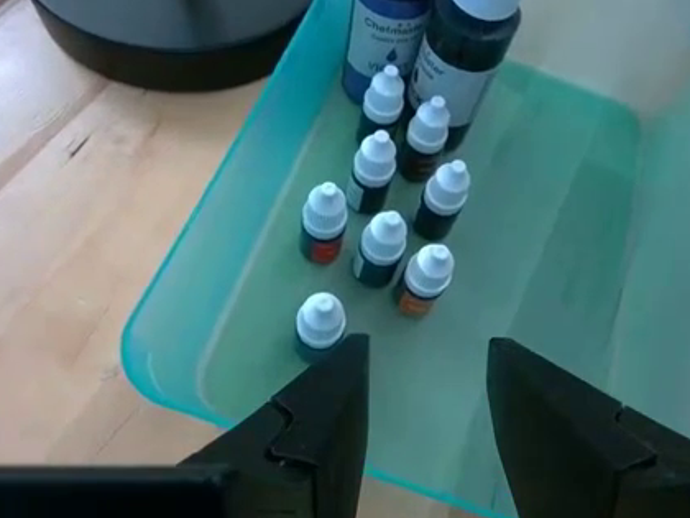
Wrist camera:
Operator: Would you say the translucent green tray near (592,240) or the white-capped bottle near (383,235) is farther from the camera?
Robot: the translucent green tray
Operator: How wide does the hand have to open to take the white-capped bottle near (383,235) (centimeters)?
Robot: 1.7 cm
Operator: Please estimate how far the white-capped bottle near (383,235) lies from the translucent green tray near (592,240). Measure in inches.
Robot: 4.8 in
